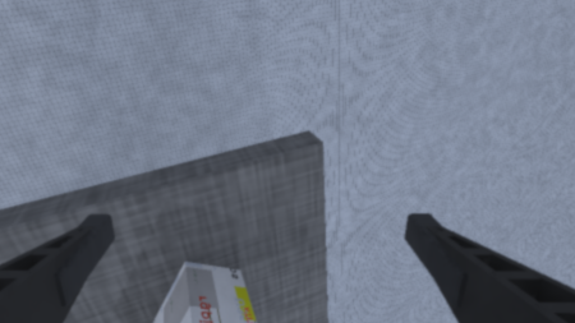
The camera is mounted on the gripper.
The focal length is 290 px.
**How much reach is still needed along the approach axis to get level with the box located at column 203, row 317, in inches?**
Around 2.6 inches to go.

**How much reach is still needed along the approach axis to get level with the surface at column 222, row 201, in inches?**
Around 4.5 inches to go.

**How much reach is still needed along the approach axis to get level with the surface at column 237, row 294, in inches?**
Around 3.8 inches to go.

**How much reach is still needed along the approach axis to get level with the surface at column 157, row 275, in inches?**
Around 4.0 inches to go.

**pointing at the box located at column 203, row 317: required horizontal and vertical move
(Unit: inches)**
Shift 1.4 inches to the left and 4.8 inches down.

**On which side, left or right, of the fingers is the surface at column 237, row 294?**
Should be left.

